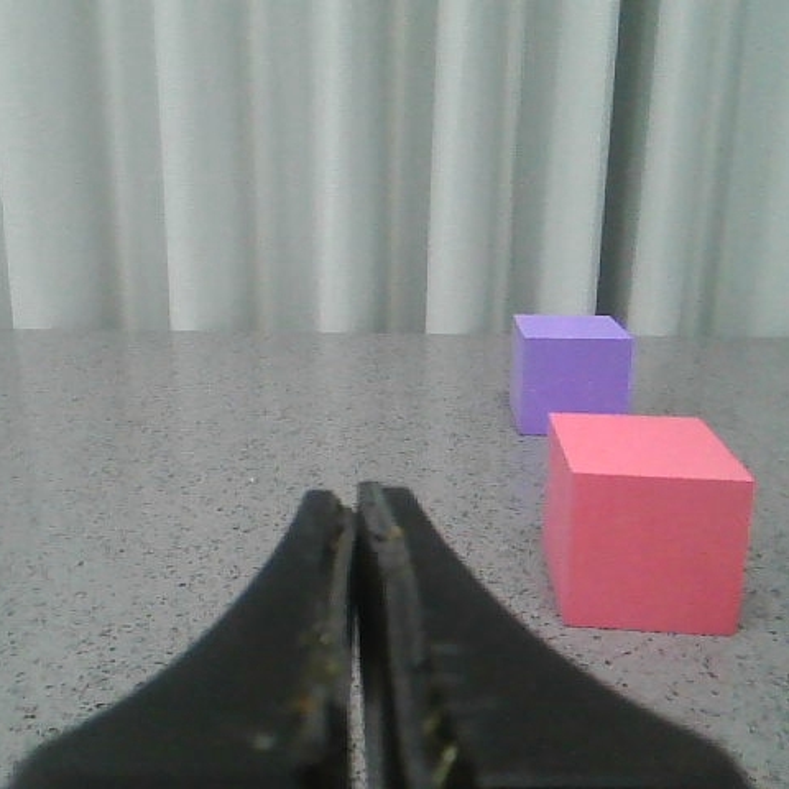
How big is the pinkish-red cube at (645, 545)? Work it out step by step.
True size ≈ 8.3 cm
Opposite edges: (640, 628), (654, 416)
Size in the image = √((654 - 640)² + (628 - 416)²) = 212 px
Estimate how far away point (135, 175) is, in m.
0.73
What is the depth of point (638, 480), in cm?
27.8
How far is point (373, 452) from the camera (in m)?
0.46
